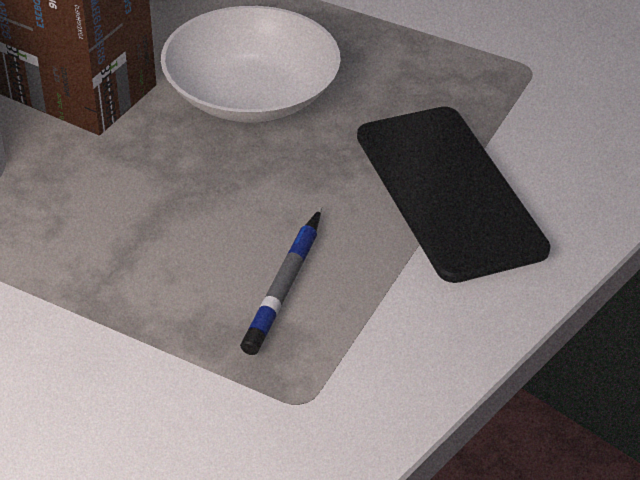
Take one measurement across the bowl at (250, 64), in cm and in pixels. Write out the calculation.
Real size ≈ 12.0 cm
Edges: (161, 64), (339, 64)
Apparent size = 339 − 161 = 178 px
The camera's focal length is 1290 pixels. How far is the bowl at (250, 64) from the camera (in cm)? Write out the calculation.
Depth = focal length × real size / apparent size = 1290 × 12.0 / 178 = 87.0 cm
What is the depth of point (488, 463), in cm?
183.5
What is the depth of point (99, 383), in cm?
70.9
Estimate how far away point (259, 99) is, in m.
0.886
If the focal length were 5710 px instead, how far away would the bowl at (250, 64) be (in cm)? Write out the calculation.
Depth = focal length × real size / apparent size = 5710 × 12.0 / 178 = 384.9 cm
